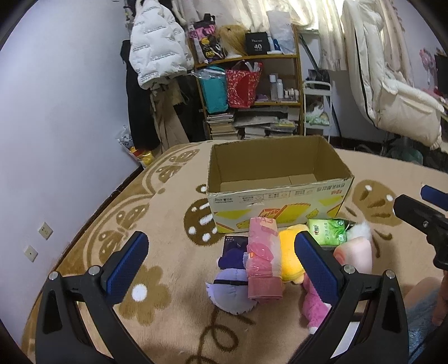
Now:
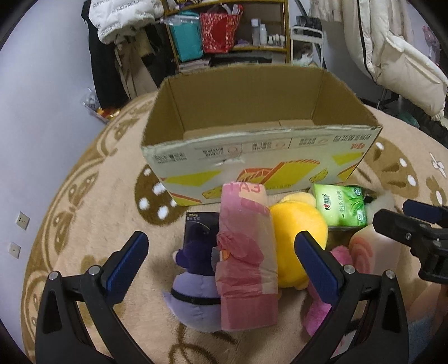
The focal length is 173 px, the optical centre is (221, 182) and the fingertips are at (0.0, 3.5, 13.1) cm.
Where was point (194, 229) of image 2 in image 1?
[231, 244]
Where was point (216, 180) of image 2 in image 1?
[247, 215]
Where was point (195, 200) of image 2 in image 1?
[230, 229]
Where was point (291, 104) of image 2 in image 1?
[297, 164]
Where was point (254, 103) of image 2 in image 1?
[271, 164]
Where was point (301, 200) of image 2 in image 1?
[298, 228]
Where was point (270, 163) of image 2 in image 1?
[279, 205]
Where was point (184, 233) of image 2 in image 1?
[223, 248]
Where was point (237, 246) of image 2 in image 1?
[259, 250]
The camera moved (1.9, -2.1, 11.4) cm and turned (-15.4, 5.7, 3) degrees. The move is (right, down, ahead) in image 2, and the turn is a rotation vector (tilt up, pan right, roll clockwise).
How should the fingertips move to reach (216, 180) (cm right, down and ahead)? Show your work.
In image 1: (247, 215)
Lens distortion: small
With the camera's turn undone = (247, 215) rotated by (15.4, -5.7, -3) degrees = (230, 167)
Shift in x = 230 - 216 = 14 px
Pixels from centre = 230 - 221 = 9 px
Depth = (focal length × move right - pixels from centre × move ahead) / shift = (173 × 1.9 - 9 × 11.4) / 14 = (328.7 - 102.6) / 14 = 226.1 / 14 = 16.1 cm
Right of the camera = (x - centre x) × depth / focal length = (216 - 221) × 16.1 / 173 = -0.5 cm
Down from the camera = (y - centre y) × depth / focal length = (180 - 182) × 16.1 / 173 = -0.2 cm
Offset = (right, down, depth) - fingertips = (-0.5, -0.2, 16.1) - (0.0, 3.5, 13.1) = (-0.5, -3.7, 3.0) cm
Would closing now pinch that exact spot? no
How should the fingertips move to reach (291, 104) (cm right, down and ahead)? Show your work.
In image 1: (297, 164)
Lens distortion: too large to triangulate
Estimated depth ≈ 25.1 cm
Right of the camera ≈ 11.7 cm
Down from the camera ≈ -13.0 cm
Offset = (right, down, depth) - fingertips = (11.7, -13.0, 25.1) - (0.0, 3.5, 13.1) = (11.7, -16.5, 12.0) cm
Would closing now pinch that exact spot? no
